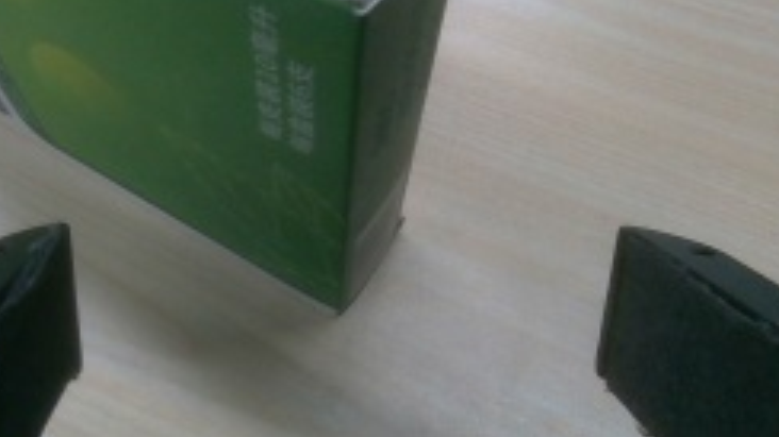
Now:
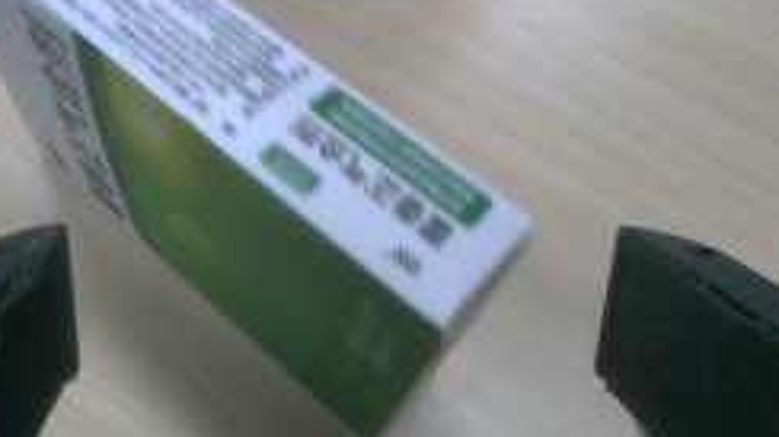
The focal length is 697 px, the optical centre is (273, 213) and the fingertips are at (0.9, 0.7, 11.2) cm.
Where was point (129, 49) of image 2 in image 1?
out of view
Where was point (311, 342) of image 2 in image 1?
[224, 160]
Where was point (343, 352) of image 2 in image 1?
[260, 147]
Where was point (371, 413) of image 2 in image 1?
[325, 249]
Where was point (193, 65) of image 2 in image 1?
out of view
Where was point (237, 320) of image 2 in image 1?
[149, 192]
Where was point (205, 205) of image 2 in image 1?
out of view
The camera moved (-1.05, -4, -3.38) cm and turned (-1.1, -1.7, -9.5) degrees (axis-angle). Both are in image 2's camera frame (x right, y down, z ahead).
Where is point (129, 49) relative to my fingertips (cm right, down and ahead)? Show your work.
Same point in image 1: out of view, so can't triangulate
Depth by eye: about 13.0 cm
Right of the camera = (x - centre x) * depth / focal length = (129 - 273) * 13.0 / 697 = -2.7 cm
Down from the camera = (y - centre y) * depth / focal length = (49 - 213) * 13.0 / 697 = -3.1 cm
From the fingertips = (right, down, depth) - fingertips = (-2.7, -3.1, 13.0) - (0.9, 0.7, 11.2) = (-3.6, -3.8, 1.8) cm
Between the fingers? no
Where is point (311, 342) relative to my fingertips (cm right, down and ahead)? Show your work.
Same point in image 1: (224, 160)
Lens distortion: small
Corrected for the turn = (224, 160) rotated by (1.1, 1.7, 9.5) degrees = (255, 141)
Parallax in y = 141 - 342 = -201 px
Pixels from centre = 141 - 213 = -72 px
Depth = (focal length * move down - pixels from centre * move ahead) / parallax = (697 * (-4) - (-72) * (-3.38)) / (-201) = (-2788 - 243.36) / (-201) = -3031.36 / (-201) = 15.1 cm
Right of the camera = (x - centre x) * depth / focal length = (311 - 273) * 15.1 / 697 = 0.8 cm
Down from the camera = (y - centre y) * depth / focal length = (342 - 213) * 15.1 / 697 = 2.8 cm
From the fingertips = (right, down, depth) - fingertips = (0.8, 2.8, 15.1) - (0.9, 0.7, 11.2) = (-0.1, 2.1, 3.9) cm
Between the fingers? no
